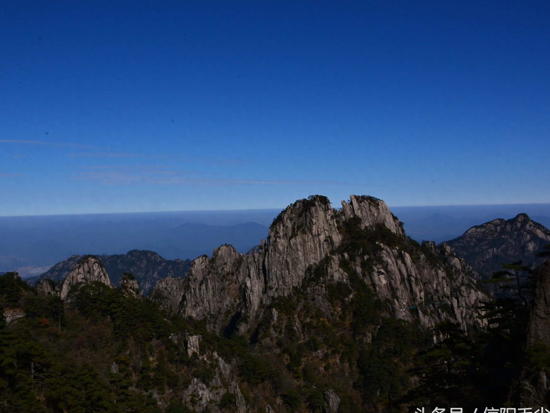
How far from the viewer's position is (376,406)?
62.2 m

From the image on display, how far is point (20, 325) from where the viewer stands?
39468 mm

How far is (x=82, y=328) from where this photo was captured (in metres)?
47.9

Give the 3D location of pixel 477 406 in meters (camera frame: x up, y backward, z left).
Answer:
(-14.35, -26.28, -14.44)

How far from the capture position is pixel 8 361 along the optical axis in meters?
26.2

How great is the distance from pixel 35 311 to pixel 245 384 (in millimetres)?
32760

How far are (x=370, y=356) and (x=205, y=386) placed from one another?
129 feet

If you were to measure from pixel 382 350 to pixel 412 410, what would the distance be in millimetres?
48577

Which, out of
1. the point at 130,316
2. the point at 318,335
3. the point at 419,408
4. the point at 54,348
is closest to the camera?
the point at 419,408

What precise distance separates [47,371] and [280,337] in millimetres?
54475

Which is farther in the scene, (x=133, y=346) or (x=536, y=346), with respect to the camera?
(x=133, y=346)

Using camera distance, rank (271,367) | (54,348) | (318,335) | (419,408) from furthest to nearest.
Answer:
(318,335), (271,367), (54,348), (419,408)

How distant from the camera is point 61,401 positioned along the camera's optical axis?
98.3 ft

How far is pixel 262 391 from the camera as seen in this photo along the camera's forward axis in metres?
56.1

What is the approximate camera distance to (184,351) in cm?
5173

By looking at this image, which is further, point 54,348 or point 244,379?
point 244,379

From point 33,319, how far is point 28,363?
56.7ft

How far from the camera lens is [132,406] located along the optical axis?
33.4 m

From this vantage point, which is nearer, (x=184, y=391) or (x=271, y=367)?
(x=184, y=391)

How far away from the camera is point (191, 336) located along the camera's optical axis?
176 ft

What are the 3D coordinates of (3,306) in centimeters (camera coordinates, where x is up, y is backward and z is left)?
(-1235, -4145, 3352)

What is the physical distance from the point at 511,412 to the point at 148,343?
42.1 m

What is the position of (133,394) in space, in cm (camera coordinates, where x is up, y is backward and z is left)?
(-1958, -3607, 1483)
